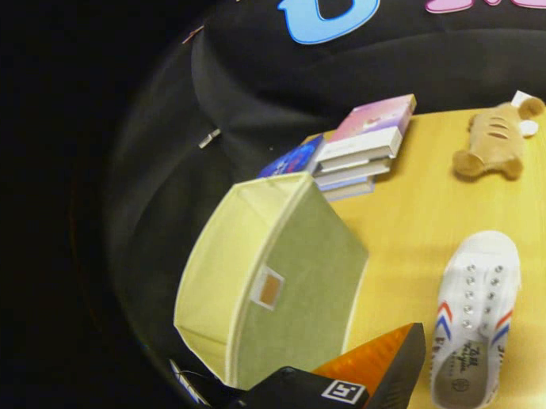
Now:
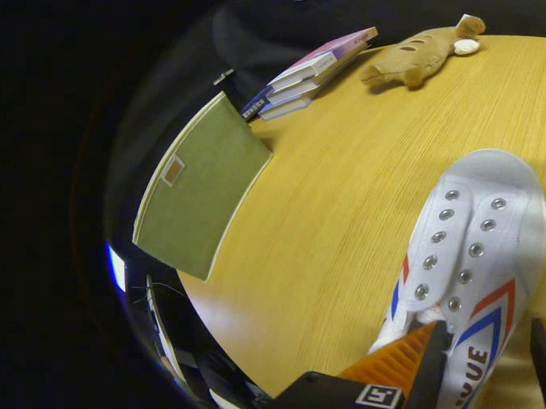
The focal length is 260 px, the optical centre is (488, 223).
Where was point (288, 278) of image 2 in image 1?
[517, 366]
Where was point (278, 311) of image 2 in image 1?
[518, 397]
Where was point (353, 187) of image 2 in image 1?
[536, 276]
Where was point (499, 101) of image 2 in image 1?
out of view
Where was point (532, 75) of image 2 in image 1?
out of view
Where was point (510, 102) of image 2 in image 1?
out of view
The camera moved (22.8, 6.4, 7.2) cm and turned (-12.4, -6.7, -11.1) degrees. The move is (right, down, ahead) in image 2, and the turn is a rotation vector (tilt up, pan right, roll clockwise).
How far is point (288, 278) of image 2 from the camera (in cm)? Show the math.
Same point in image 1: (517, 366)
Lens distortion: too large to triangulate
Depth ≈ 19.6 cm
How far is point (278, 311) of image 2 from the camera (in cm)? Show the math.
Same point in image 1: (518, 397)
Lens distortion: too large to triangulate
Depth ≈ 17.8 cm
